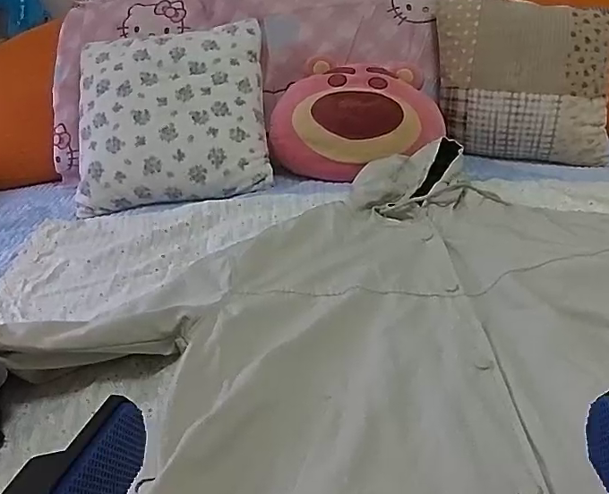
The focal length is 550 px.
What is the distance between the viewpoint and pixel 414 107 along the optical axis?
1.054m

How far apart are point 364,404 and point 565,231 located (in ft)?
1.318

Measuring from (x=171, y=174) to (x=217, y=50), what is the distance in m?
0.287

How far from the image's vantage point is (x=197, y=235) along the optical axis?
0.880 m

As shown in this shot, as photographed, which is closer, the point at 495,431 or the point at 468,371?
the point at 495,431

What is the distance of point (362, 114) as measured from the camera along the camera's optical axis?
3.395 ft

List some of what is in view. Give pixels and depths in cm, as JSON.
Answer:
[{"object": "pink bear cushion", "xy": [355, 114], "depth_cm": 103.6}, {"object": "pale green hooded coat", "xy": [381, 431], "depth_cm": 42.3}]

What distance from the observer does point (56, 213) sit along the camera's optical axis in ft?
3.457

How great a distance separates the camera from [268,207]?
955 mm

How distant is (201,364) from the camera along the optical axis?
0.516m

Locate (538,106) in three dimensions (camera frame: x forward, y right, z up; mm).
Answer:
(1029, 475, 289)

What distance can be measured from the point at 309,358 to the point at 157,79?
0.755m

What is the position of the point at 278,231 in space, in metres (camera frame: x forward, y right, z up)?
(0.741, -0.034, 0.021)

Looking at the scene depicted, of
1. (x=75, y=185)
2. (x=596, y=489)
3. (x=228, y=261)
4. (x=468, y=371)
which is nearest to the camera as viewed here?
(x=596, y=489)

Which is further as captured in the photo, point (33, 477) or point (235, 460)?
point (235, 460)

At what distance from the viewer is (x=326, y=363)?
0.509 m

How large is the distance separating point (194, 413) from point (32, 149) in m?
1.014

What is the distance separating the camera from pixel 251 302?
0.606 meters
